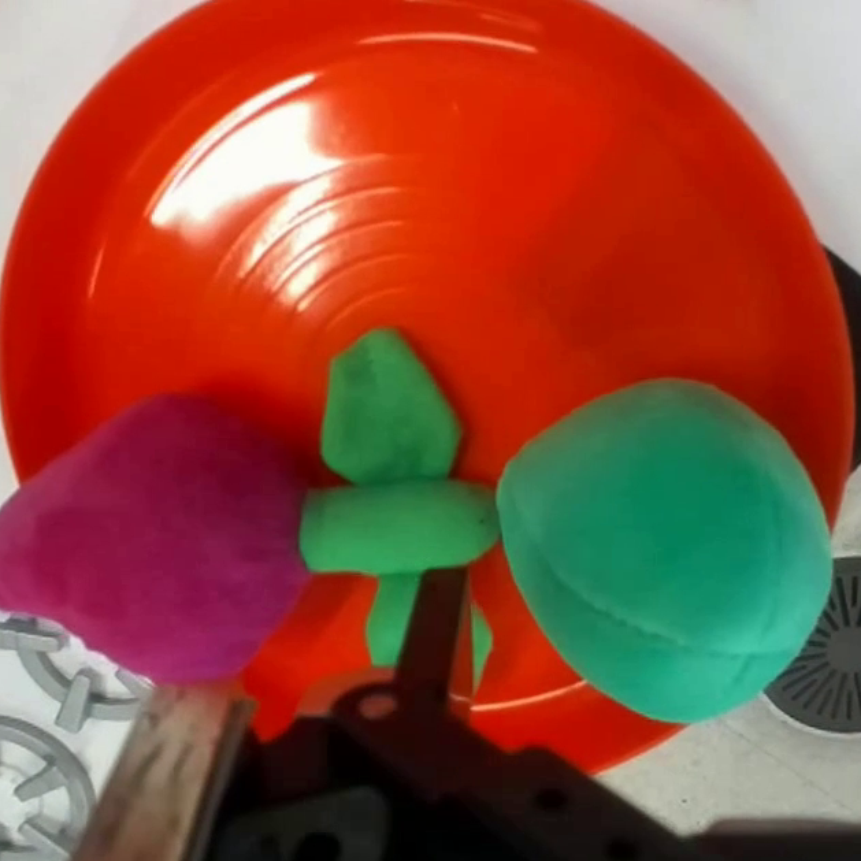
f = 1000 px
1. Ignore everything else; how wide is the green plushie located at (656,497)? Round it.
6 cm
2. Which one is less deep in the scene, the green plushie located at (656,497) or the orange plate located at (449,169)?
The green plushie
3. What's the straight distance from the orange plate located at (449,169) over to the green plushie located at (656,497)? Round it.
9 cm
